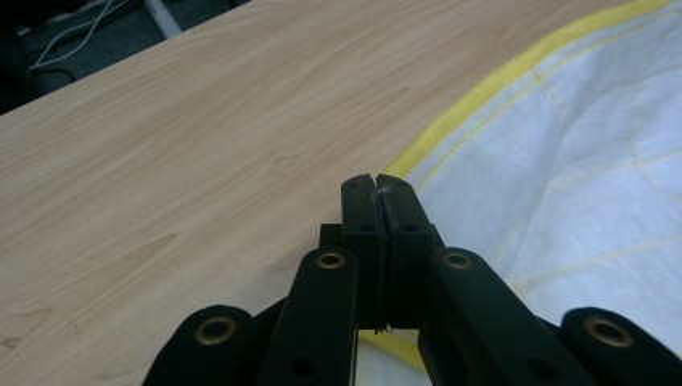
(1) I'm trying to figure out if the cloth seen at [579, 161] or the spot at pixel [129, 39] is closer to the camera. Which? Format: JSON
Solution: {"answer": "cloth seen at [579, 161]"}
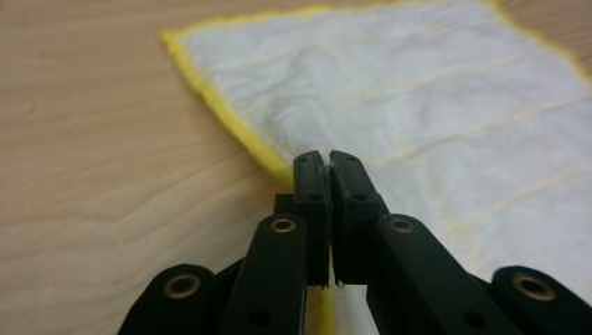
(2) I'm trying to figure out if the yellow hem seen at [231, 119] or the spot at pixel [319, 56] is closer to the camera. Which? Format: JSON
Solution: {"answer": "yellow hem seen at [231, 119]"}
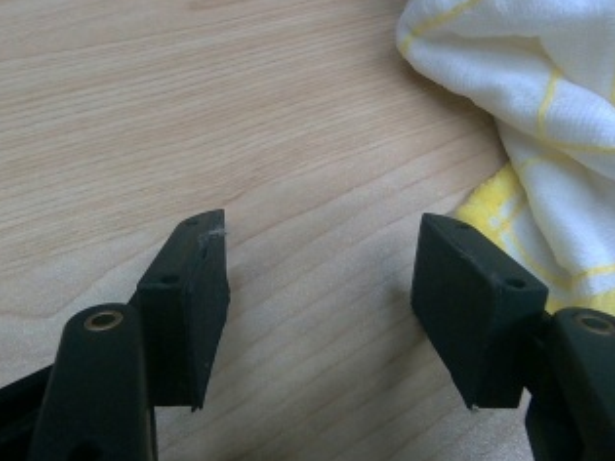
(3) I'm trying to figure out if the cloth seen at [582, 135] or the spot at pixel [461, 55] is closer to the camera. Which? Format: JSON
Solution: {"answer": "cloth seen at [582, 135]"}
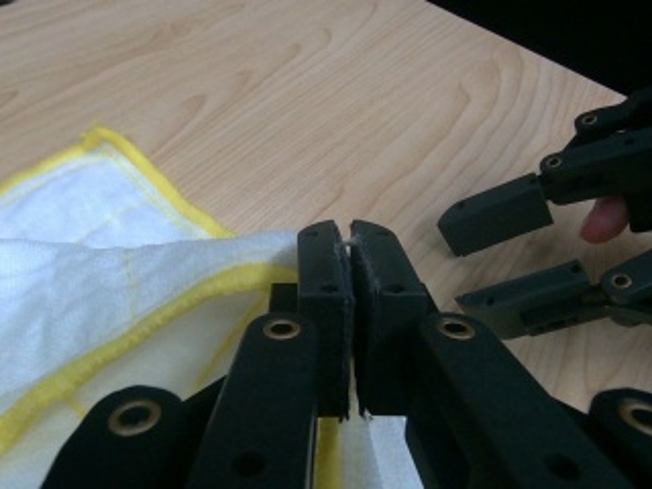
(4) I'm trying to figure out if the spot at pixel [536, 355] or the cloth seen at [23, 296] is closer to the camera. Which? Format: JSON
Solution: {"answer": "cloth seen at [23, 296]"}
